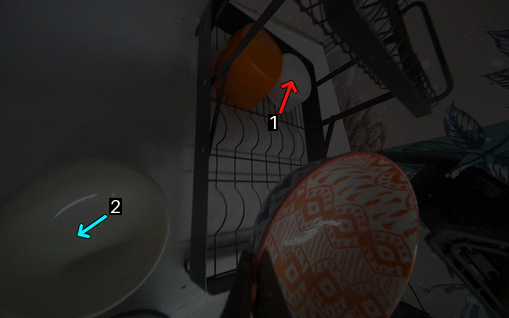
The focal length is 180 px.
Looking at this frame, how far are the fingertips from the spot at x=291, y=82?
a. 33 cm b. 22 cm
a
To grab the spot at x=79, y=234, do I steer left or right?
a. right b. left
b
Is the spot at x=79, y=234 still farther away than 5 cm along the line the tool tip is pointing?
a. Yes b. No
a
